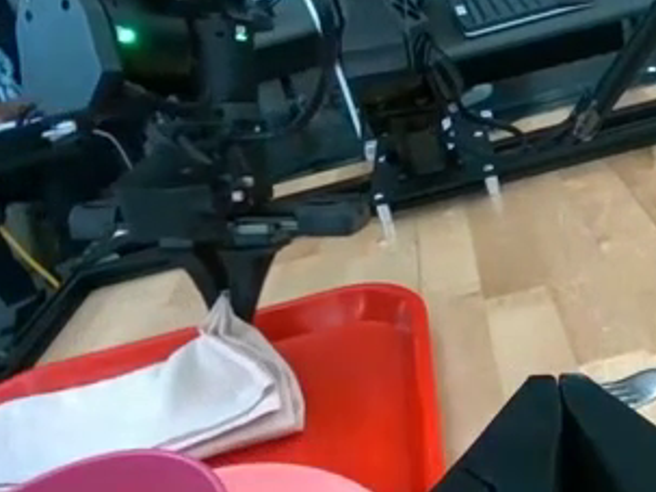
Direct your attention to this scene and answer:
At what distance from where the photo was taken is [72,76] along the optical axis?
1.219ft

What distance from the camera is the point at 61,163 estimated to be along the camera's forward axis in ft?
6.625

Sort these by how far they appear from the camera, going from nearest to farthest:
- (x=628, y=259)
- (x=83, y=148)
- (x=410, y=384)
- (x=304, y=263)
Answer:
(x=410, y=384) → (x=628, y=259) → (x=304, y=263) → (x=83, y=148)

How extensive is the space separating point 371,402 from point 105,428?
0.612ft

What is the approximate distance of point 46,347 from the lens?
659mm

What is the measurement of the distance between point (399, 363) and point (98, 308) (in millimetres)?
356

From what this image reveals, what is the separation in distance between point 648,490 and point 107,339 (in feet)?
2.012

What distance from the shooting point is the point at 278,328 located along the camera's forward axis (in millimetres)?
530

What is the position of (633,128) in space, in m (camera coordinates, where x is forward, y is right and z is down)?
(0.641, 0.293, -0.114)

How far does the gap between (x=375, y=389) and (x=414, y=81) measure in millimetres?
301

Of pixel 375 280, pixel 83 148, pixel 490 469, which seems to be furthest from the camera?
pixel 83 148

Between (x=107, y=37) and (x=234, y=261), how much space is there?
0.147 metres

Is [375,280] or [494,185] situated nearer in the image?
[375,280]

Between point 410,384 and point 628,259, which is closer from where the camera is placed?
point 410,384

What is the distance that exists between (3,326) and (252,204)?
2734mm

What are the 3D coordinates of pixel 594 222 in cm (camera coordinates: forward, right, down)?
(53.8, 21.4, -2.0)

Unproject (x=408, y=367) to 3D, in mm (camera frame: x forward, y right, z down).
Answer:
(441, 52, 77)

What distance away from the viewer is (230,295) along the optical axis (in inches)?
18.59

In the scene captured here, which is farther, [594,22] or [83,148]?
[83,148]

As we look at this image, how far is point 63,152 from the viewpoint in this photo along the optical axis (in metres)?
1.950

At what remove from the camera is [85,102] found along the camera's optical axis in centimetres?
36.8

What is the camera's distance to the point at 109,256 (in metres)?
0.776

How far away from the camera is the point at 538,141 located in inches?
26.50
